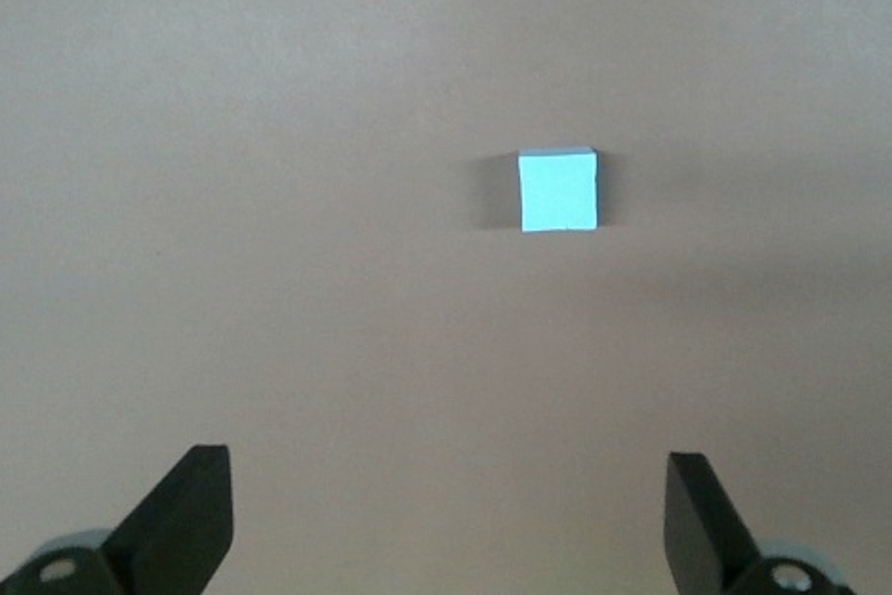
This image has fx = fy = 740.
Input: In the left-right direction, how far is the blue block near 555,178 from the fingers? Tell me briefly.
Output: About 5.7 cm to the right, I think.
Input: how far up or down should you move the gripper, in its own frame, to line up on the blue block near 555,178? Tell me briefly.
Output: 5.5 cm up.
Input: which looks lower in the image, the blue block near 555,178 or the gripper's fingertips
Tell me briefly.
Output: In the image, the gripper's fingertips appear lower than the blue block near 555,178.
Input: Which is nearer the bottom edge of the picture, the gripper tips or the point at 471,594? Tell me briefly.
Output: The point at 471,594 is nearer the bottom of the picture than the gripper tips.
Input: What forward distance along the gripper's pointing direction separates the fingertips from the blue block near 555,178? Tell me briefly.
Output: Around 42.8 cm forward.
